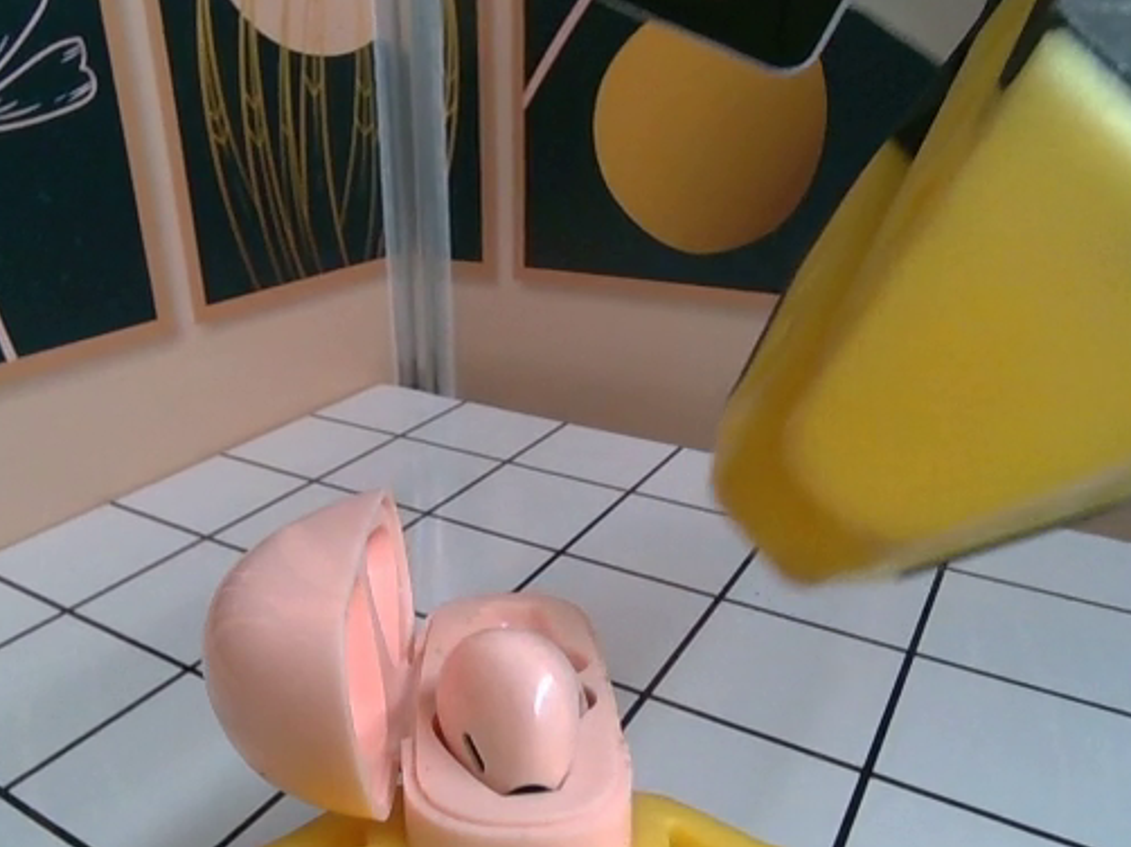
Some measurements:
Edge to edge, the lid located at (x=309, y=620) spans 0.8 inches.
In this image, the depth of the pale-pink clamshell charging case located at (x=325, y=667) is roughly 3.0 inches.
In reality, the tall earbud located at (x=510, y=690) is 0.5 inches wide.
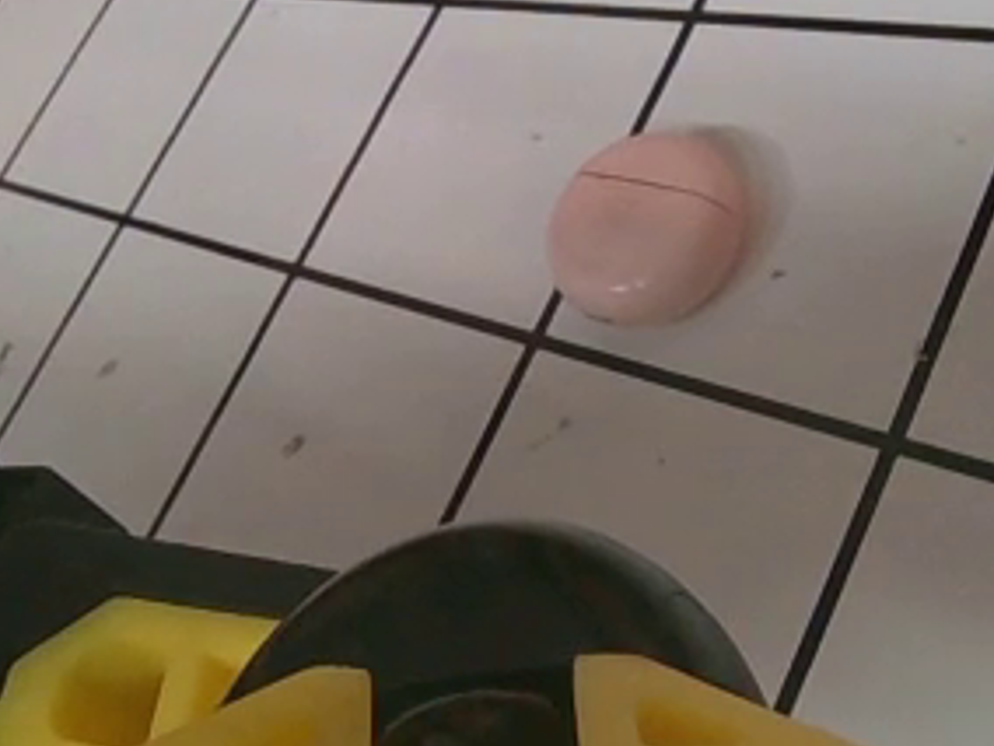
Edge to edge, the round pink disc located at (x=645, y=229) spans 1.9 inches.
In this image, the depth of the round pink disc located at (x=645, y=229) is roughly 12.8 inches.
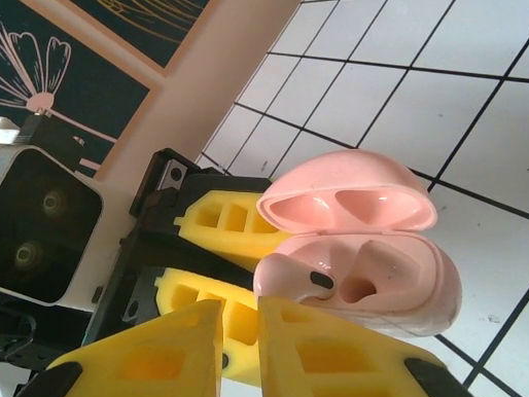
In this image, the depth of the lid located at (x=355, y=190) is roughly 4.0 inches.
